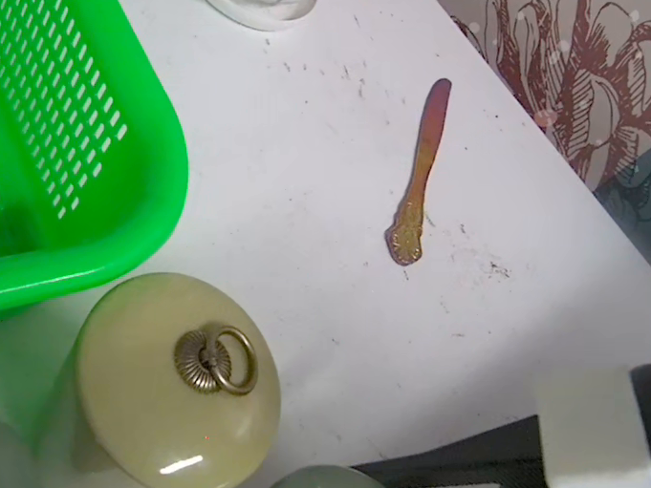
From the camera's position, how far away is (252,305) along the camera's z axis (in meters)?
0.366

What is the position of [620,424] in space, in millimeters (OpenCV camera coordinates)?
(61, 37, 150)

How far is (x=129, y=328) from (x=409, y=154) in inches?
13.89

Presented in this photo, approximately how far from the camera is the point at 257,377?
22.5 cm

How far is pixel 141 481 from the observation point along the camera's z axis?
0.638 feet

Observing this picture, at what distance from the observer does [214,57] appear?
0.464 metres

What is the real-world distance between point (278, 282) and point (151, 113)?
0.483ft

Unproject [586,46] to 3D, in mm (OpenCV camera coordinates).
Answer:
(243, -177, 699)

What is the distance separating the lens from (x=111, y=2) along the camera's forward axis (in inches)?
11.17

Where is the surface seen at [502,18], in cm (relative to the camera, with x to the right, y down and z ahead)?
(17.7, -22.0, 74.4)

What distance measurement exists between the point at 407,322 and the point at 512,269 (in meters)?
0.128

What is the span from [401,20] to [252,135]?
25.7 centimetres

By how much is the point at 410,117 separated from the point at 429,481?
1.185ft

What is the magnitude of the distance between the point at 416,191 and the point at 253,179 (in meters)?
0.139

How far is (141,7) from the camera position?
0.449 meters

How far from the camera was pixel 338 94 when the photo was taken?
519 mm

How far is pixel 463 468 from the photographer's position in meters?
0.235

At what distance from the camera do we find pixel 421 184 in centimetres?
51.2
